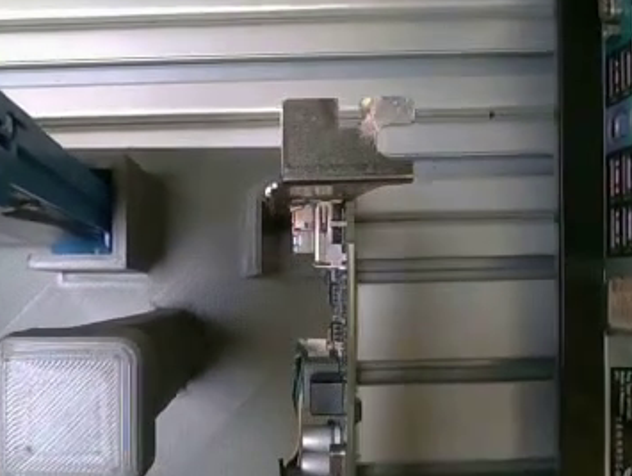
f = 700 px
[request] Give an estimate of the distance between the gpu near (330, 387) and the spot at (478, 332). Answer in centimetres. Return JSON.
[reply] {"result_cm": 14.7}
[request] Give an estimate of the distance between the spot at (365, 261) and the spot at (72, 353). Answer in centimetres. Return JSON.
[reply] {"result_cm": 16.5}
[request] Give an estimate of the distance between the spot at (579, 177) and the spot at (556, 328). Answer in centimetres. Return JSON.
[reply] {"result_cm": 5.9}
[request] Give an estimate of the distance between the spot at (428, 9) and the spot at (527, 384). Answer in centimetres. Return JSON.
[reply] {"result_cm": 15.0}
[request] Depth estimate for the spot at (72, 353), please. Answer in centimetres. Return JSON.
[reply] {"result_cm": 12.2}
[request] Could you estimate how far the gpu near (330, 387) is from the camera in centimetres? Return JSON.
[reply] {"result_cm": 14.1}
[request] So how far away from us is the spot at (527, 384) in this picture in centimetres? Return JSON.
[reply] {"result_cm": 27.5}
[request] The spot at (478, 332) — depth in centimetres? Return JSON.
[reply] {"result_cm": 27.5}
